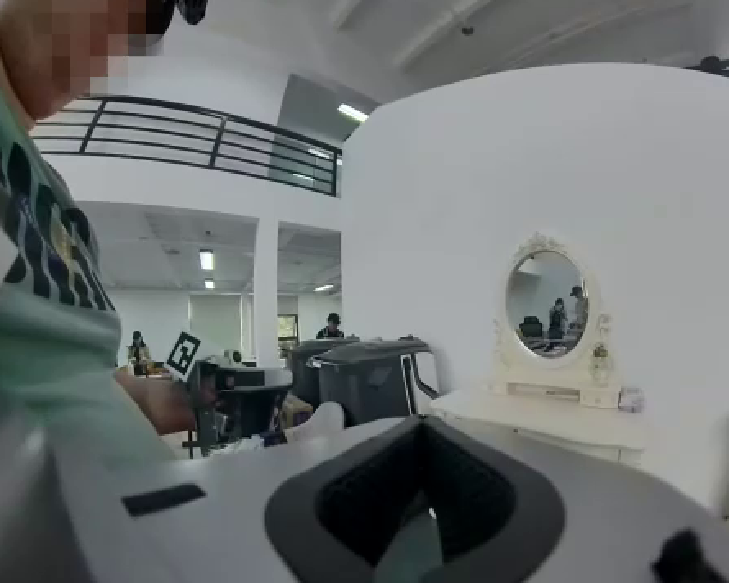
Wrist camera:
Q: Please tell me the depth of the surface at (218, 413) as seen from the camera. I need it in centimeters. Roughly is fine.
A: 28 cm, roughly.
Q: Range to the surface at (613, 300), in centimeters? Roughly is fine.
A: Maybe 73 cm.
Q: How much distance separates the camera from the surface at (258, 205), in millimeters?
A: The camera is 2653 mm from the surface at (258, 205).
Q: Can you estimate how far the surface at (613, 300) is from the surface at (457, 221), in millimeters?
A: Around 1068 mm, point to point.
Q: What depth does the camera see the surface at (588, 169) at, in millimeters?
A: Depth: 815 mm.
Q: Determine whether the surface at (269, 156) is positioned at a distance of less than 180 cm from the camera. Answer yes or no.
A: No
